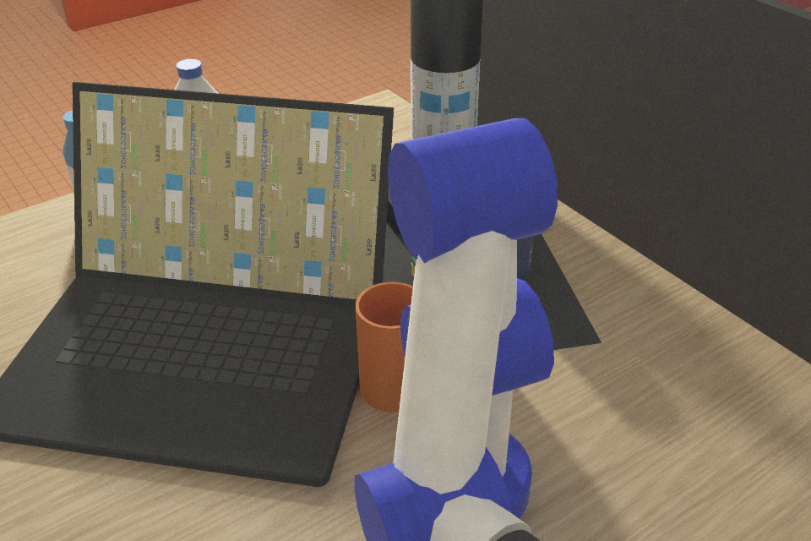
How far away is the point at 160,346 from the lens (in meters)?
0.93

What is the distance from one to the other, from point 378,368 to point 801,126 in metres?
0.57

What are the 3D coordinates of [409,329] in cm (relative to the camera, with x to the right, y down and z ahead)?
(0.3, 4.1, 63.2)

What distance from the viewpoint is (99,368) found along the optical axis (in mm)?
902

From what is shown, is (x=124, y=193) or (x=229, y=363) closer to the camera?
(x=229, y=363)

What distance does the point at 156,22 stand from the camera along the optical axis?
3.68 meters

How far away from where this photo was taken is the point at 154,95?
959mm

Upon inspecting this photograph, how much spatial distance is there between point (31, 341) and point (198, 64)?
1.309 feet

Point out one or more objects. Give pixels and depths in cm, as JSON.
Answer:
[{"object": "laptop", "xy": [209, 283], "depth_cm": 99.6}]

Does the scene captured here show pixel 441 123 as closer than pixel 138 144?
No

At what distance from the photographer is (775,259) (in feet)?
3.70

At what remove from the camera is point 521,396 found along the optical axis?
88.6 cm

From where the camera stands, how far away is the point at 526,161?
59.2 centimetres

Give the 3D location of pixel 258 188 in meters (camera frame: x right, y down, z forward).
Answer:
(-0.157, -0.088, 0.962)

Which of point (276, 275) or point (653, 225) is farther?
point (653, 225)

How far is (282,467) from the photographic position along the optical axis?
80.1 cm

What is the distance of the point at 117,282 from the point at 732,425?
0.67m

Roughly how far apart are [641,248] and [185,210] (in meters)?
0.68
